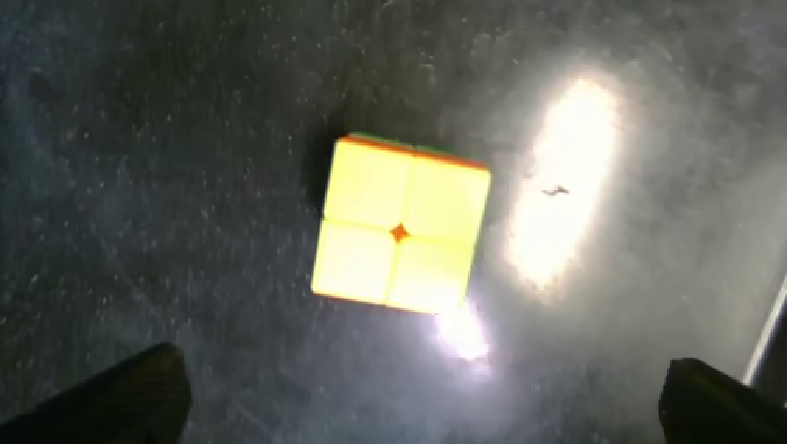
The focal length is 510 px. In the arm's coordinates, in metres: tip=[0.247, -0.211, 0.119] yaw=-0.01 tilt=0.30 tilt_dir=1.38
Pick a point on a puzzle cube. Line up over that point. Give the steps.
Puzzle cube: at (405, 222)
Going straight down, the gripper lands at: (423, 248)
Gap right in the picture ≈ -0.006 m
Gap up in the picture ≈ 0.009 m
Picture right, in the arm's axes = (cos(yaw), sin(yaw)) = (cos(-0.01), sin(-0.01)) = (1.000, -0.010)
Picture up, in the arm's axes = (-sin(yaw), cos(yaw)) = (0.010, 1.000)
Move = gap right × picture right + gap up × picture up = -0.006 × (1.000, -0.010) + 0.009 × (0.010, 1.000) = (-0.006, 0.009) m
Goal = tip + move = (0.247, -0.211) + (-0.006, 0.009) = (0.241, -0.202) m
Length of the move = √((-0.006)² + 0.009²) = 0.011 m
Lined up before the move (within 0.02 m)? 0.011 < 0.02, so yes
